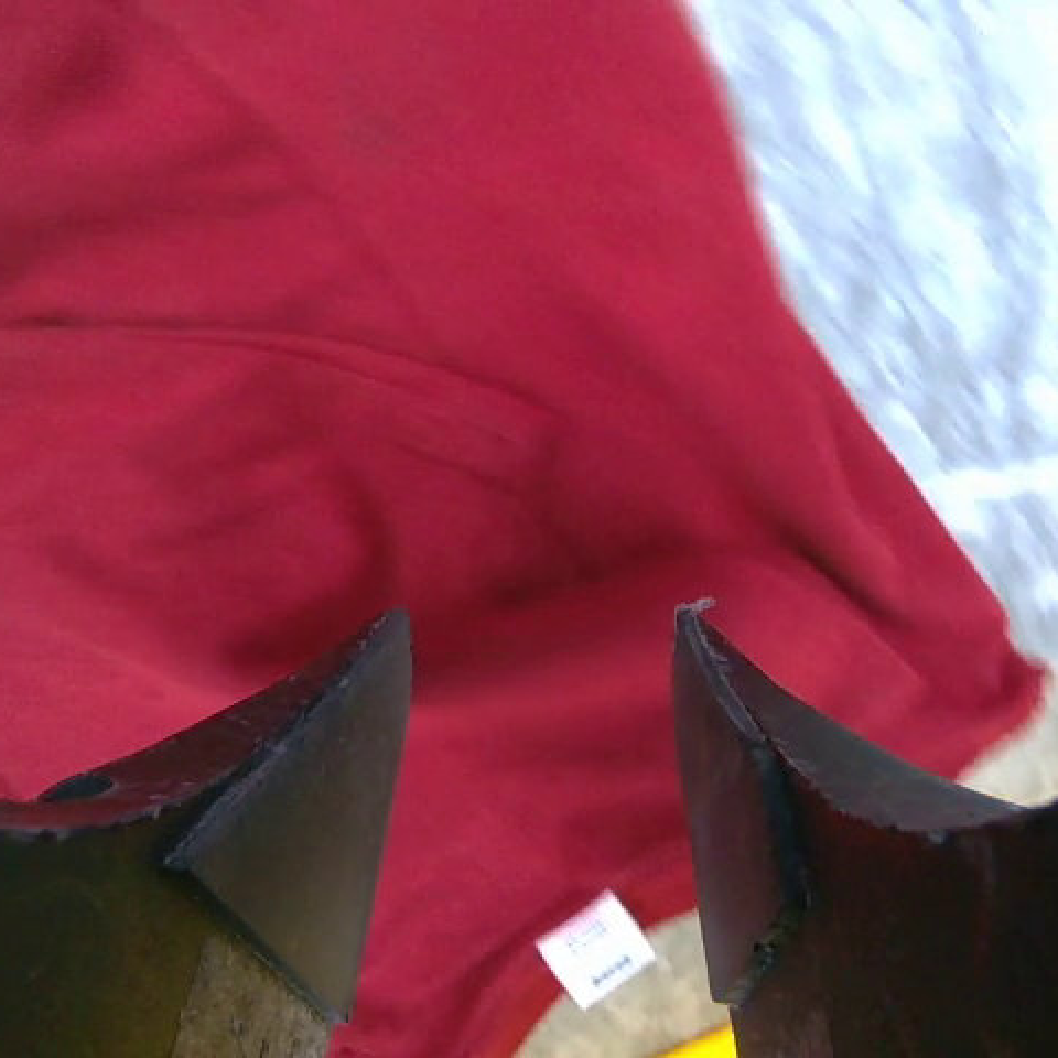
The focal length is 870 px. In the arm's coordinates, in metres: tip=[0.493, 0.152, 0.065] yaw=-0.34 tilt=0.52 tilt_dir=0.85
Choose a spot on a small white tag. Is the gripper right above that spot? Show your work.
Small white tag: pixel (591, 953)
Where the gripper would land: (509, 545)
Offset right in the picture ≈ 0.018 m
Offset up in the picture ≈ -0.123 m
Picture right, in the arm's axes = (cos(yaw), sin(yaw)) = (cos(-0.34), sin(-0.34)) = (0.943, -0.333)
Picture up, in the arm's axes = (-sin(yaw), cos(yaw)) = (0.333, 0.943)
Move = offset right * picture right + offset up * picture up = 0.018 * (0.943, -0.333) + (-0.123) * (0.333, 0.943) = (-0.024, -0.122) m
Target = tip + move = (0.493, 0.152) + (-0.024, -0.122) = (0.469, 0.030) m
Distance to move = sqrt((-0.024)^2 + (-0.122)^2) = 0.124 m
Lined up (within 0.02 m)? 0.124 >= 0.02, so no
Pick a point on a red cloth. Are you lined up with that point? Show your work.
Red cloth: pixel (274, 320)
Where the gripper would land: (509, 545)
Offset right in the picture ≈ -0.040 m
Offset up in the picture ≈ 0.050 m
Picture right, in the arm's axes = (cos(yaw), sin(yaw)) = (cos(-0.34), sin(-0.34)) = (0.943, -0.333)
Picture up, in the arm's axes = (-sin(yaw), cos(yaw)) = (0.333, 0.943)
Move = offset right * picture right + offset up * picture up = -0.040 * (0.943, -0.333) + 0.050 * (0.333, 0.943) = (-0.021, 0.060) m
Target = tip + move = (0.493, 0.152) + (-0.021, 0.060) = (0.472, 0.212) m
Distance to move = sqrt((-0.021)^2 + 0.060^2) = 0.064 m
Lined up (within 0.02 m)? 0.064 >= 0.02, so no
